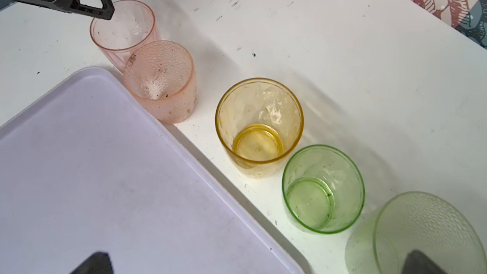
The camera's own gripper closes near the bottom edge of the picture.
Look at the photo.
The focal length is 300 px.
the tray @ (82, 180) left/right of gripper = left
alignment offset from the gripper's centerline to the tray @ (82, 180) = left 195 mm, down 142 mm
